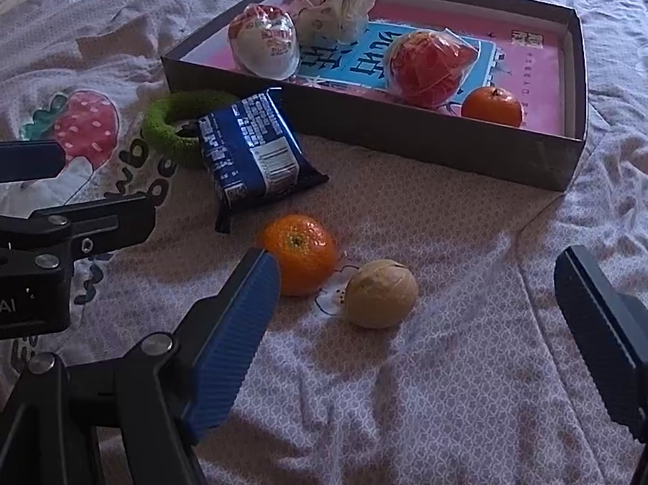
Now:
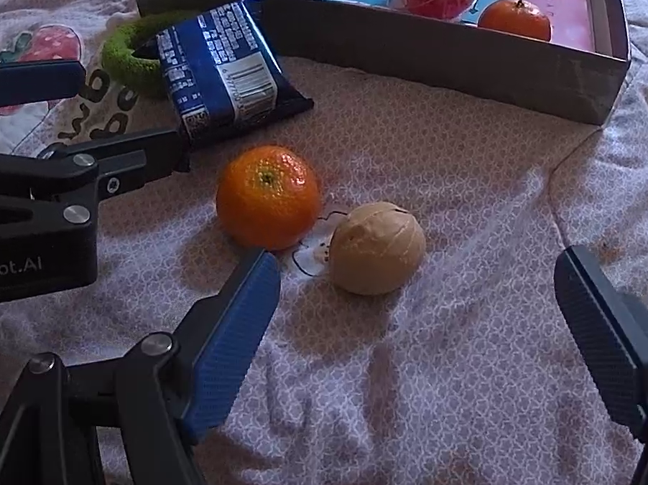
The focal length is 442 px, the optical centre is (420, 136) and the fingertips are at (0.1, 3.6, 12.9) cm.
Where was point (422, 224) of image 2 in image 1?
[415, 275]
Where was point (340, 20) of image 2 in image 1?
[348, 109]
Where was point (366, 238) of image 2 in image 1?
[373, 286]
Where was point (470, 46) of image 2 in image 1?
[454, 131]
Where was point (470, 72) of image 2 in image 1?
[454, 151]
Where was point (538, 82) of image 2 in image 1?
[510, 158]
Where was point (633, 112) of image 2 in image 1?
[592, 178]
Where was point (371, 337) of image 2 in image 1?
[377, 359]
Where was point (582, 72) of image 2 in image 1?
[546, 151]
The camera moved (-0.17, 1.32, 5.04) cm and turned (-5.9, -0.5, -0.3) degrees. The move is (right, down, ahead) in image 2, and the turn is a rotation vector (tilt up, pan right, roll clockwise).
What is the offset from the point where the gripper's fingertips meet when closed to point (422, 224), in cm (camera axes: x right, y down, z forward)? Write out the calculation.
Match in image 1: (415, 275)
Lens distortion: small
Corrected for the turn = (415, 275) rotated by (5.9, 0.5, 0.3) degrees = (418, 226)
Parallax in x = 418 − 422 = -4 px, too small to triangulate
Depth ≈ 16.4 cm
Right of the camera = (x − centre x) × depth / focal length = (422 − 420) × 16.4 / 442 = 0.1 cm
Down from the camera = (y − centre y) × depth / focal length = (224 − 136) × 16.4 / 442 = 3.3 cm
From the fingertips = (right, down, depth) − fingertips = (0.1, 3.3, 16.4) − (0.1, 3.6, 12.9) = (0.0, -0.3, 3.5) cm
If I closed now, would that point be between the fingertips? no
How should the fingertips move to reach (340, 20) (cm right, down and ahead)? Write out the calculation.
Match in image 1: (348, 109)
Lens distortion: too large to triangulate
Depth ≈ 21.0 cm
Right of the camera ≈ -3.9 cm
Down from the camera ≈ -5.7 cm
From the fingertips = (right, down, depth) − fingertips = (-3.9, -5.7, 21.0) − (0.1, 3.6, 12.9) = (-4.0, -9.3, 8.1) cm
If I closed now, would that point be between the fingertips? no
